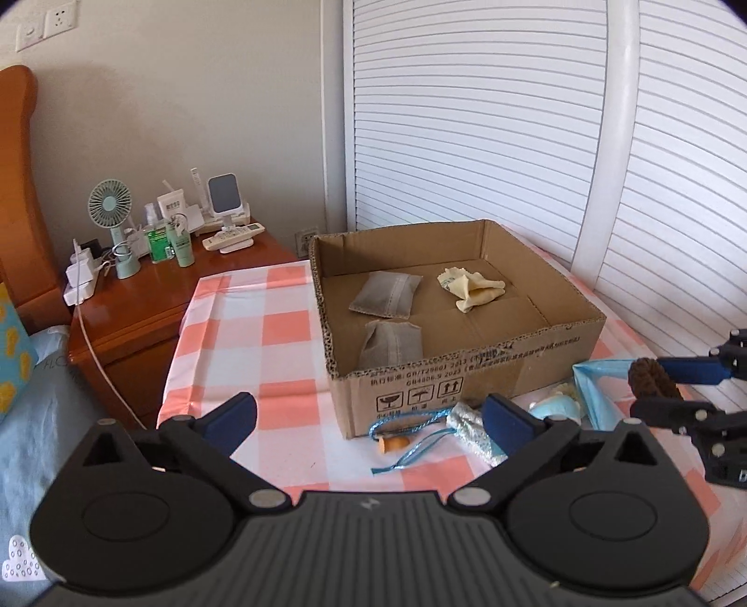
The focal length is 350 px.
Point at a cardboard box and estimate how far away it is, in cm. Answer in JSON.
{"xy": [522, 342], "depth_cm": 25.1}
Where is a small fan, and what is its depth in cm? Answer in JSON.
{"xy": [110, 201], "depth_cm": 54.0}
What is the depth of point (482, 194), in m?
0.653
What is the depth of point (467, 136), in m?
0.619
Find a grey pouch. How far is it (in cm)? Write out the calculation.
Pixel: (390, 344)
Edge pixels: (364, 345), (421, 341)
Apparent size = sqrt((421 - 364)**2 + (345 - 341)**2) = 57 px
Real size ~ 5.5 cm
Distance = focal length * real size / apparent size = 350 * 5.5 / 57 = 33.8 cm
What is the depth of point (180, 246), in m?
0.608
